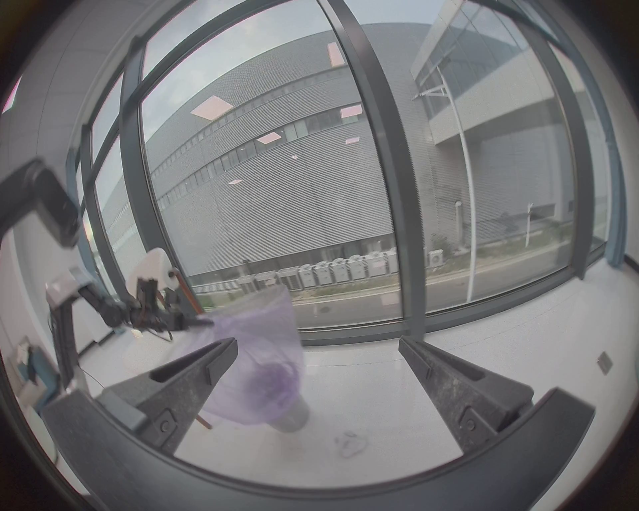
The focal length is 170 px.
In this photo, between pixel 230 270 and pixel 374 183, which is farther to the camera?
pixel 230 270

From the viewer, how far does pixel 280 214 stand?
30.72 inches

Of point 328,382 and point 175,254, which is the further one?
point 175,254

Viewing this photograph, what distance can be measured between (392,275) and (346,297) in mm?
255

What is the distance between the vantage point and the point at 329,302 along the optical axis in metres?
0.89

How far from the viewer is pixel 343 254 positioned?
31.09 inches

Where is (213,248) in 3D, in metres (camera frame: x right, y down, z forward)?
(-0.616, -0.042, 0.922)

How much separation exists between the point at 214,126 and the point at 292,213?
0.62 metres

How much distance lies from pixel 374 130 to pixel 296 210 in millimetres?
472

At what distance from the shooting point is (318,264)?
830 millimetres

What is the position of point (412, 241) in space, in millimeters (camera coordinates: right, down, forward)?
(327, -49, 555)

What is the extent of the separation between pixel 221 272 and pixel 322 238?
2.182 feet

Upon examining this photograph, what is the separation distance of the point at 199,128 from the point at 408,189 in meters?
1.05

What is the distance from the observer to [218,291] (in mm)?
1035

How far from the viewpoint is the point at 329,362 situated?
31.65 inches

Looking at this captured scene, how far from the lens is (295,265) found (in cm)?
85.6

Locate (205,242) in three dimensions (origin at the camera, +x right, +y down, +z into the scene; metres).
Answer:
(-0.672, -0.080, 0.919)

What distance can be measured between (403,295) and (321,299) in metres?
0.41

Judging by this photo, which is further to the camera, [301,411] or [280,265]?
[280,265]

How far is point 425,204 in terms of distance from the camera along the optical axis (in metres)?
0.65

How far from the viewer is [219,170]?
749 millimetres
